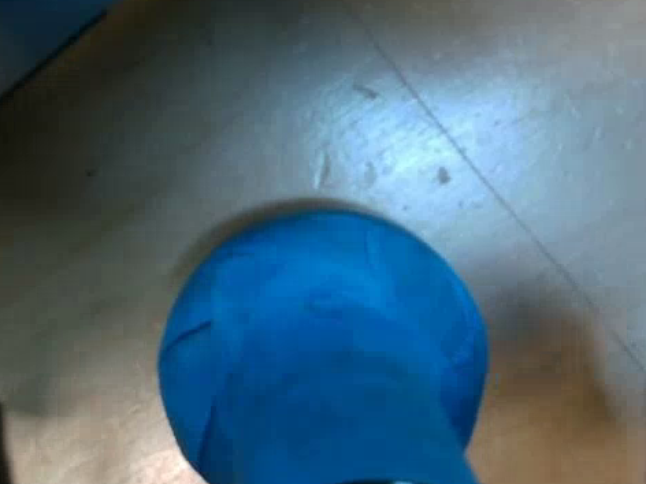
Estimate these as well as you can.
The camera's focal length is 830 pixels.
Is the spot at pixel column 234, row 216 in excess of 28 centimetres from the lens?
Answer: No
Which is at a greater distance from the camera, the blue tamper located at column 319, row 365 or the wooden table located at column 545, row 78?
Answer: Of the blue tamper located at column 319, row 365 and the wooden table located at column 545, row 78, the more distant from the viewpoint is the wooden table.
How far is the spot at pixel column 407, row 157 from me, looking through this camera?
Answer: Relative to the camera, the spot at pixel column 407, row 157 sits at a depth of 13.2 centimetres.
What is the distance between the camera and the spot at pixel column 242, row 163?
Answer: Relative to the camera, the spot at pixel column 242, row 163 sits at a depth of 13.0 centimetres.
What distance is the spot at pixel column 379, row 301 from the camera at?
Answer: Seen from the camera, the spot at pixel column 379, row 301 lies at a depth of 11.2 centimetres.
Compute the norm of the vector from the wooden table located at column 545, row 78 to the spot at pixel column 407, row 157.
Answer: The estimated distance from the spot at pixel column 407, row 157 to the wooden table located at column 545, row 78 is 2.4 centimetres.
